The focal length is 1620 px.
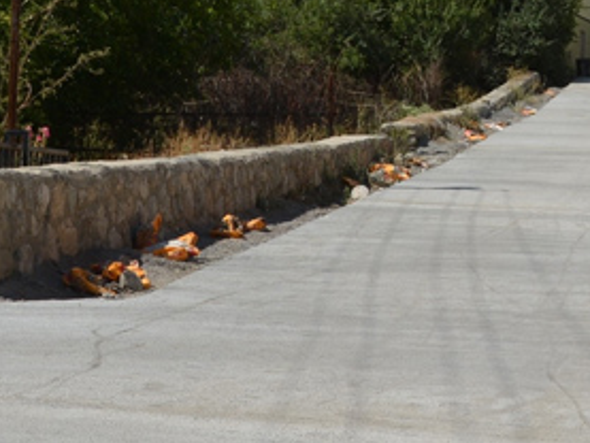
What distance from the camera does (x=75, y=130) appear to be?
26941 millimetres

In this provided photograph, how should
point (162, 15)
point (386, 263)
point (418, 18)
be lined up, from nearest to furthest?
point (386, 263) → point (162, 15) → point (418, 18)

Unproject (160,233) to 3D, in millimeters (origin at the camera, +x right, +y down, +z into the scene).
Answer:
(-1102, 93, 13947)

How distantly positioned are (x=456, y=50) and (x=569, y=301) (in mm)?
34066

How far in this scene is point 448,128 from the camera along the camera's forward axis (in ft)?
95.7

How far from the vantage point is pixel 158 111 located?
27.8 metres

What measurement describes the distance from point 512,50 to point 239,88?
21738 millimetres

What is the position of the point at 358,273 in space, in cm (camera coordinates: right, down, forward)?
(50, 41, 1280)

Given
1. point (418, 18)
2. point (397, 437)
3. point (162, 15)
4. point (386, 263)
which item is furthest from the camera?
point (418, 18)

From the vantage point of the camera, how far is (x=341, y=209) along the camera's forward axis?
17.7 m

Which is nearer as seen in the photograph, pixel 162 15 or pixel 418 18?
pixel 162 15

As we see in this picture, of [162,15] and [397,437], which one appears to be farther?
[162,15]

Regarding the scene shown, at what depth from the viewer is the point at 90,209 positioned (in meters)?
12.8

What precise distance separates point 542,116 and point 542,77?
540 inches

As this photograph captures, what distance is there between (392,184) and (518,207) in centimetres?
312

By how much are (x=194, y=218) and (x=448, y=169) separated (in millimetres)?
8524

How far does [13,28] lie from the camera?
19665 mm

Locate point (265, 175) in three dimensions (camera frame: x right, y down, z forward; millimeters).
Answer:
(-299, -476, 17068)

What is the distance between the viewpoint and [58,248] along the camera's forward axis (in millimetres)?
12250

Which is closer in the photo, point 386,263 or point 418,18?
point 386,263

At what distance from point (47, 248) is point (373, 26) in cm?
3163

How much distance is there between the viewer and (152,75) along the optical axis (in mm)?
27768

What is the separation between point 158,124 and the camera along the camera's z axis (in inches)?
1080
